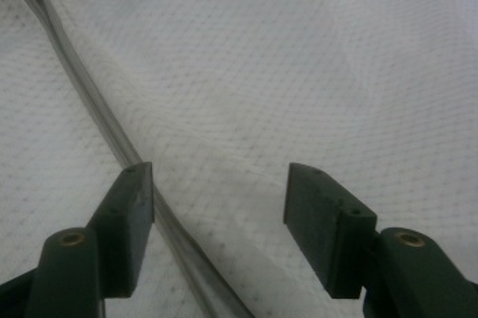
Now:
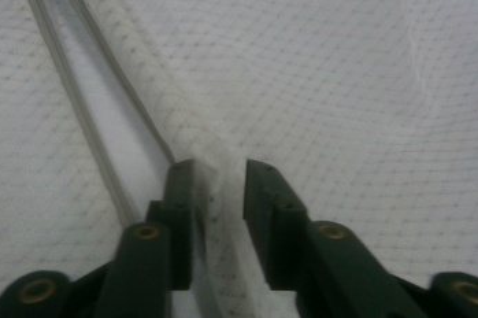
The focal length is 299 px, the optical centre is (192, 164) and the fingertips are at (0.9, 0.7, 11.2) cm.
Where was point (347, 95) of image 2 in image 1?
[307, 97]
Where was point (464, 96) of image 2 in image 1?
[397, 87]
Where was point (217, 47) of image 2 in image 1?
[202, 74]
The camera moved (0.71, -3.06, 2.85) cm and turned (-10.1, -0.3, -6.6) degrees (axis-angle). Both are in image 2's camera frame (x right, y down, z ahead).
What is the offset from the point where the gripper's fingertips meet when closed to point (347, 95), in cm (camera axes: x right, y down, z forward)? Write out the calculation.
In image 1: (307, 97)
Lens distortion: small
Corrected for the turn = (307, 97) rotated by (10.1, 0.3, 6.6) degrees = (326, 54)
Disparity in y = 54 − 95 = -41 px
Pixels from centre = 54 − 164 = -110 px
Depth = (focal length × move down − pixels from centre × move ahead) ÷ disparity = (299 × (-3.06) − (-110) × 2.85) ÷ (-41) = (-914.94 − (-313.5)) ÷ (-41) = -601.44 ÷ (-41) = 14.7 cm
Right of the camera = (x − centre x) × depth ÷ focal length = (347 − 192) × 14.7 ÷ 299 = 7.6 cm
Down from the camera = (y − centre y) × depth ÷ focal length = (95 − 164) × 14.7 ÷ 299 = -3.4 cm
Offset = (right, down, depth) − fingertips = (7.6, -3.4, 14.7) − (0.9, 0.7, 11.2) = (6.7, -4.1, 3.5) cm
Between the fingers? no
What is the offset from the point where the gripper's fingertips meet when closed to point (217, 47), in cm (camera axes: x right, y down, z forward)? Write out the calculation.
In image 1: (202, 74)
Lens distortion: small
Corrected for the turn = (202, 74) rotated by (10.1, 0.3, 6.6) degrees = (219, 15)
Disparity in y = 15 − 47 = -32 px
Pixels from centre = 15 − 164 = -149 px
Depth = (focal length × move down − pixels from centre × move ahead) ÷ disparity = (299 × (-3.06) − (-149) × 2.85) ÷ (-32) = (-914.94 − (-424.65)) ÷ (-32) = -490.29 ÷ (-32) = 15.3 cm
Right of the camera = (x − centre x) × depth ÷ focal length = (217 − 192) × 15.3 ÷ 299 = 1.3 cm
Down from the camera = (y − centre y) × depth ÷ focal length = (47 − 164) × 15.3 ÷ 299 = -6.0 cm
Offset = (right, down, depth) − fingertips = (1.3, -6.0, 15.3) − (0.9, 0.7, 11.2) = (0.4, -6.7, 4.1) cm
Between the fingers? no
